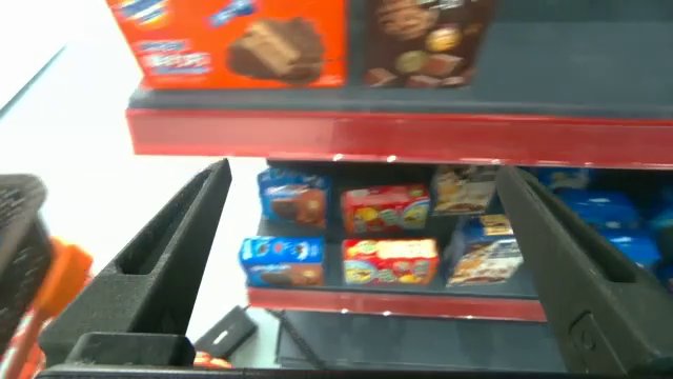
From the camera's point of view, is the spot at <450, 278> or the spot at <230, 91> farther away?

The spot at <450, 278>

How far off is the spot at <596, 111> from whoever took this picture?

About 22.1cm

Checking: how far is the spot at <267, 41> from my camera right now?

About 21.6cm

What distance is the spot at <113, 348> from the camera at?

About 6.2cm

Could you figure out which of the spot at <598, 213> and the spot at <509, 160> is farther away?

The spot at <598, 213>

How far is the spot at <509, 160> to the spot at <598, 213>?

About 30.8cm

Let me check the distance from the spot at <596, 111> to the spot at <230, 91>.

About 24.2cm

